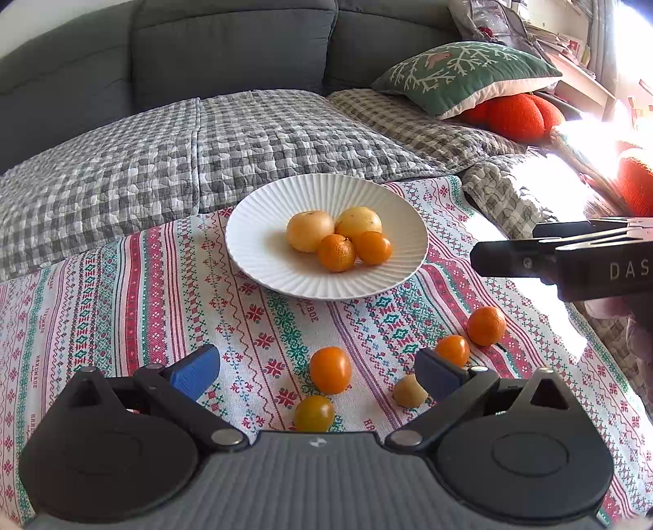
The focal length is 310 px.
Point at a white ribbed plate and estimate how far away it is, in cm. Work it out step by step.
Pixel: (257, 245)
Edge pixels: (225, 236), (427, 236)
Size in the image = 427 - 225 = 202 px
Actual size ~ 20.8 cm
Depth = focal length * actual size / size in the image = 310 * 20.8 / 202 = 31.9 cm
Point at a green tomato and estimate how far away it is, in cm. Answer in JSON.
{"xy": [314, 414], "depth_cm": 19.6}
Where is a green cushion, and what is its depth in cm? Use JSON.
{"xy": [447, 80], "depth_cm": 46.5}
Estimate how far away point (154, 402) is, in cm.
7.2
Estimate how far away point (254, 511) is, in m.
0.038
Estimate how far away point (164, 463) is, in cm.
4.5
